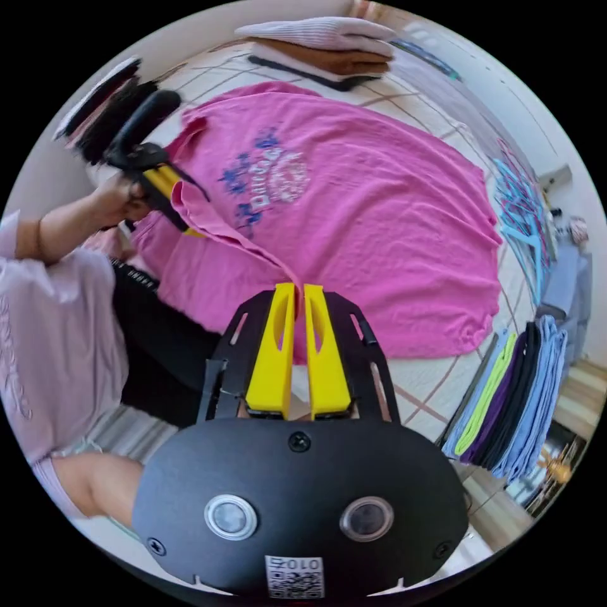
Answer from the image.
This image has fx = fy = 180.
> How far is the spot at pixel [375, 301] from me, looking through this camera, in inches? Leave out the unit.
10.4
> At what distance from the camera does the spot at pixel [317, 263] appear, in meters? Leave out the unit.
0.249
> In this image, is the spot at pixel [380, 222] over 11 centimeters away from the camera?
yes
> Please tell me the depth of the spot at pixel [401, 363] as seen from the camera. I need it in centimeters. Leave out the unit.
28.2
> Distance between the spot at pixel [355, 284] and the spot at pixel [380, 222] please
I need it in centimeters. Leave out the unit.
11.3
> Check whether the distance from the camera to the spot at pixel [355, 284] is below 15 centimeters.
no
